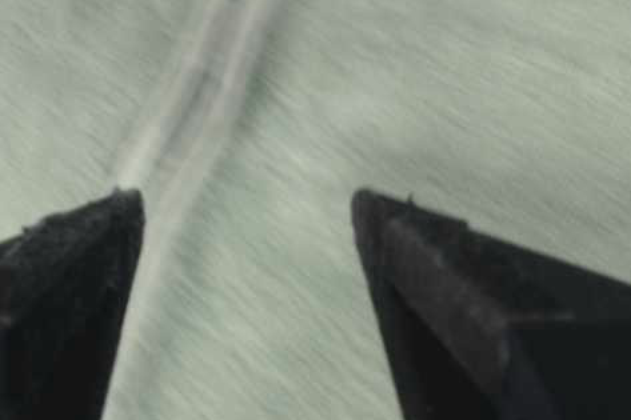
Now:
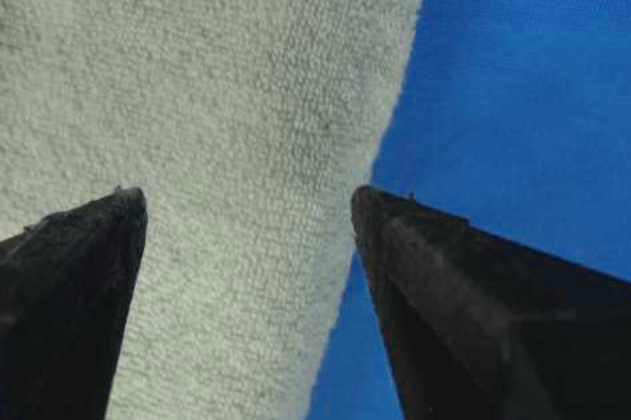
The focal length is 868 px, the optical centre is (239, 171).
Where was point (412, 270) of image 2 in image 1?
on the gripper
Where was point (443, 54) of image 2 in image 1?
out of view
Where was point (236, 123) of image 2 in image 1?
hidden
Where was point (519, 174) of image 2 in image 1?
out of view
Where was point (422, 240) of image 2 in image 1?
on the gripper
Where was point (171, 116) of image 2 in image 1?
hidden
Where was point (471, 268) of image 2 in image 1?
on the gripper
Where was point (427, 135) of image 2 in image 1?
out of view
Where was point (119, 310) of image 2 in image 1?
on the gripper
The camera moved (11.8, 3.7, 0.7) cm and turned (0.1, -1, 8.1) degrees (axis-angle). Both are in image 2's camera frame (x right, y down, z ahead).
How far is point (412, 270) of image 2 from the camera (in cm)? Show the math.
Match in image 1: it moves with the camera, so can't triangulate
Depth: about 11.9 cm
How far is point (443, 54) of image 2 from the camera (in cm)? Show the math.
Match in image 1: out of view, so can't triangulate
Depth: about 27.4 cm
